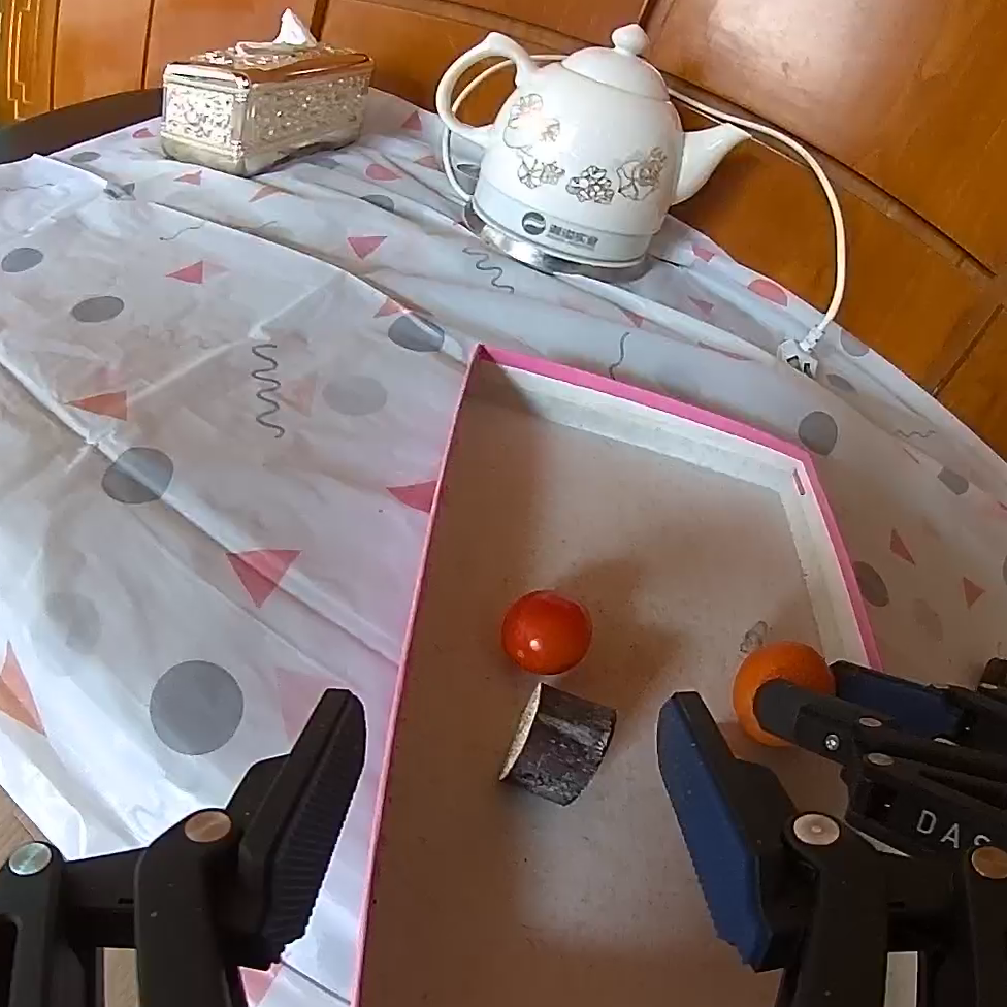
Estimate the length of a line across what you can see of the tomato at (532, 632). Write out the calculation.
True size ≈ 2.9 cm
Endpoints: (501, 632), (591, 632)
Size in the image = 591 − 501 = 90 px
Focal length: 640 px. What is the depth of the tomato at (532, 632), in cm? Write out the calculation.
Distance from the camera = focal length × true size / size in the image = 640 × 2.9 / 90 = 20.6 cm
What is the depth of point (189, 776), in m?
0.162
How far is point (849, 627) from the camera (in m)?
0.249
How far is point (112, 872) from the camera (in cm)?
6.5
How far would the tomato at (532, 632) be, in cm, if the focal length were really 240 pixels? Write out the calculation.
Distance from the camera = focal length × true size / size in the image = 240 × 2.9 / 90 = 7.7 cm
